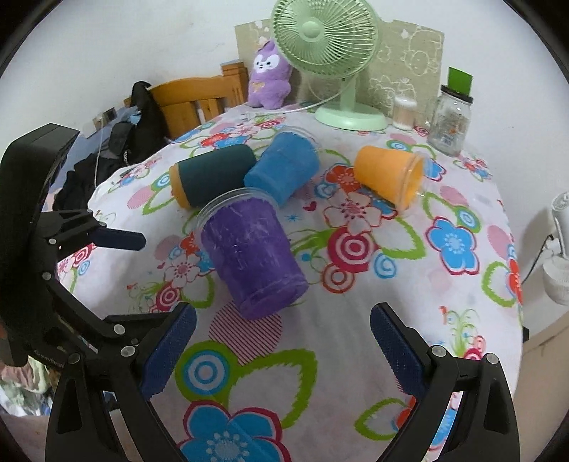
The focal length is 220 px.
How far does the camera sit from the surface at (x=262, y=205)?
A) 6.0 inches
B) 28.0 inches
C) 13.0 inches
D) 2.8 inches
A) 6.0 inches
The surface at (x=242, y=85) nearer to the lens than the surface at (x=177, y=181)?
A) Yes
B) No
B) No
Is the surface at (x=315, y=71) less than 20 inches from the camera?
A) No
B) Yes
B) Yes
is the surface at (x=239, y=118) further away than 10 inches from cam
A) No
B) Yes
B) Yes
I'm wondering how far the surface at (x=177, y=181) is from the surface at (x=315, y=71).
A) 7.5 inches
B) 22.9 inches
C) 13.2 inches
C) 13.2 inches
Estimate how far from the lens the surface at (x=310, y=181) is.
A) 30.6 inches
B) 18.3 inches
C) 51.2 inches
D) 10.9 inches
D) 10.9 inches
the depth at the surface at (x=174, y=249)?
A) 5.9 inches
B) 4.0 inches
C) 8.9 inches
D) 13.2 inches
C) 8.9 inches
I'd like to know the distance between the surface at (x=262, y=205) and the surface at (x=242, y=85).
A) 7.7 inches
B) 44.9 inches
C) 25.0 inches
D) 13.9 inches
C) 25.0 inches
